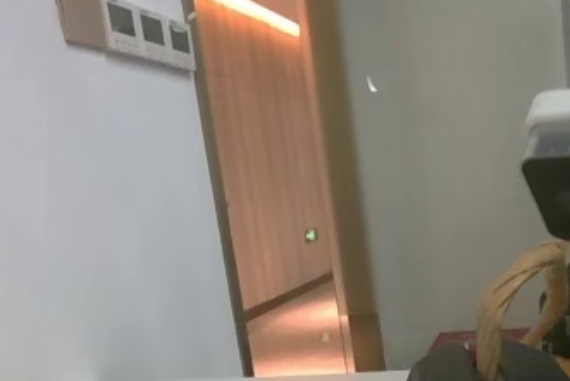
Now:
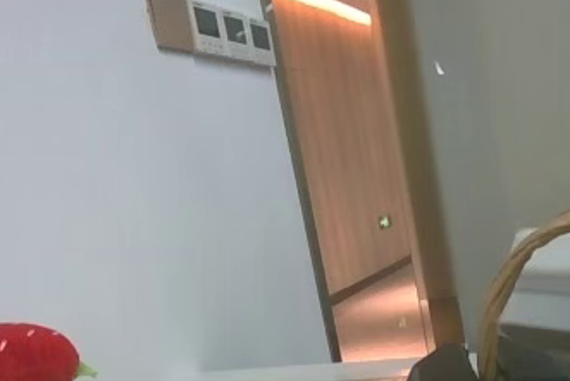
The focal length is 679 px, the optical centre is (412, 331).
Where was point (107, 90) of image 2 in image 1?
[5, 82]
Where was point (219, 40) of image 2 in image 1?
[134, 39]
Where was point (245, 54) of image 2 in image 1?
[162, 56]
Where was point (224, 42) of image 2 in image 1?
[140, 41]
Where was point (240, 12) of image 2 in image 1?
[158, 13]
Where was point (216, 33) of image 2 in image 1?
[131, 32]
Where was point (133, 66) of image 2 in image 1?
[36, 59]
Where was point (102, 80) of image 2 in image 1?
[0, 71]
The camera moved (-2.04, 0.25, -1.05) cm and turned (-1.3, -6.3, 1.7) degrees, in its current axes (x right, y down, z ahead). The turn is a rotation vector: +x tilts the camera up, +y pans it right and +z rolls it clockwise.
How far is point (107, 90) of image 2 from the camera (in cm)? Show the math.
Same point in image 1: (5, 82)
Lens distortion: too large to triangulate
Depth by eye ≈ 88.9 cm
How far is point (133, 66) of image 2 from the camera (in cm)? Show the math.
Same point in image 1: (36, 59)
Lens distortion: too large to triangulate
Depth by eye ≈ 93.4 cm
